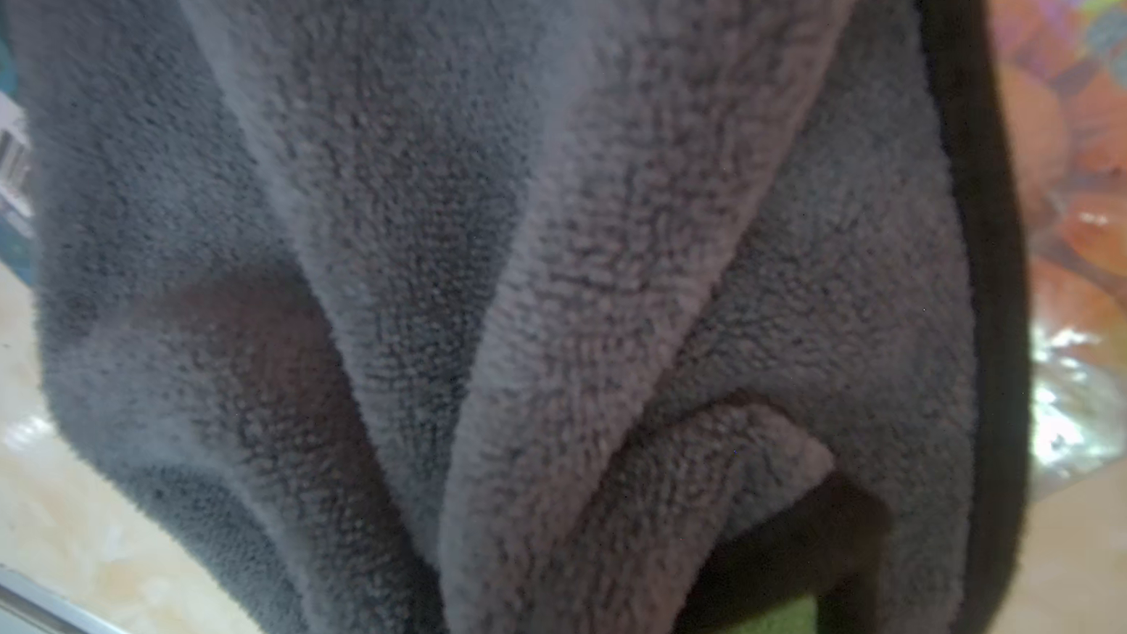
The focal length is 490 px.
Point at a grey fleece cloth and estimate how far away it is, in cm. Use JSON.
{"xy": [389, 93], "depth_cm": 6.8}
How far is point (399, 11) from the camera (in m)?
0.067
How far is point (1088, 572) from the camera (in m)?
0.093
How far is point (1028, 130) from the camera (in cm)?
7.5
